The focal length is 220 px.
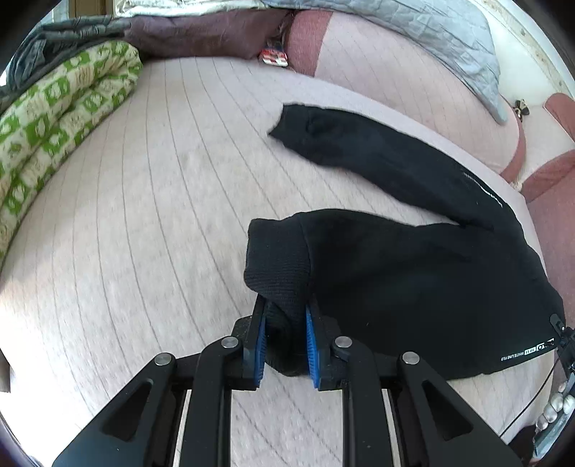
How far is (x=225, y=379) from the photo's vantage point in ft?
0.199

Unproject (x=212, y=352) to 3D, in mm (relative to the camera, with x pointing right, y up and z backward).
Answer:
(-27, -40, -69)

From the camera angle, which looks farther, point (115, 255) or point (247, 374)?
point (115, 255)

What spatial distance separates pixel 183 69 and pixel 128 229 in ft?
1.245

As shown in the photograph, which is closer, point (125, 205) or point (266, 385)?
point (266, 385)

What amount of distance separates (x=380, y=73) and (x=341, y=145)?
1.039 ft

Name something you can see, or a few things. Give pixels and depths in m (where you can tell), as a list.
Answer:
- rolled green-and-cream patterned blanket (54, 125)
- pale quilted bed cover (143, 234): 0.166 m
- black pants (413, 283)

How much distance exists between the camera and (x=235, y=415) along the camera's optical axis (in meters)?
0.116

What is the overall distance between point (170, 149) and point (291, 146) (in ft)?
0.471

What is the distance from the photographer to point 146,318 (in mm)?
136

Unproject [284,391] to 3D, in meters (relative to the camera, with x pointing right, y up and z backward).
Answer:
(-0.002, -0.107, -0.132)

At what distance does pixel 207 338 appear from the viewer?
0.141m

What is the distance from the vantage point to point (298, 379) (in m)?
0.138

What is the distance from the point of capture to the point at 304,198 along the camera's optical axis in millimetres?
216

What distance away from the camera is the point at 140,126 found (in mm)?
229

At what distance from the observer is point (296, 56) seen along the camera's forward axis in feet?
1.249

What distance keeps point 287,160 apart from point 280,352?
198 millimetres

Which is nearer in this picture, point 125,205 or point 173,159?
point 125,205
